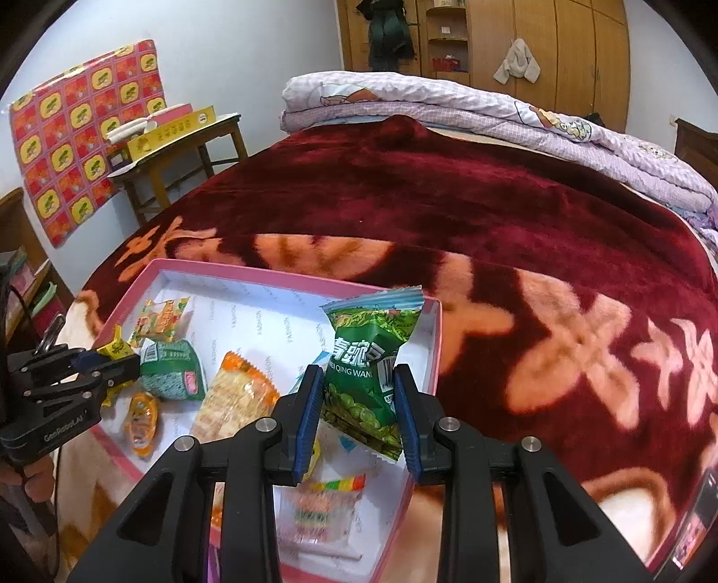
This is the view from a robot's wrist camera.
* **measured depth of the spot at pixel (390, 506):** 11.7 centimetres
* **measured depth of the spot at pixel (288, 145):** 63.0 centimetres
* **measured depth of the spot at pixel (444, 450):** 7.0 centimetres
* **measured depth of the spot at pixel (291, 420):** 8.1 centimetres
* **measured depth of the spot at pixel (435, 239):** 26.6 centimetres
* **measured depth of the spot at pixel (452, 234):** 27.3 centimetres
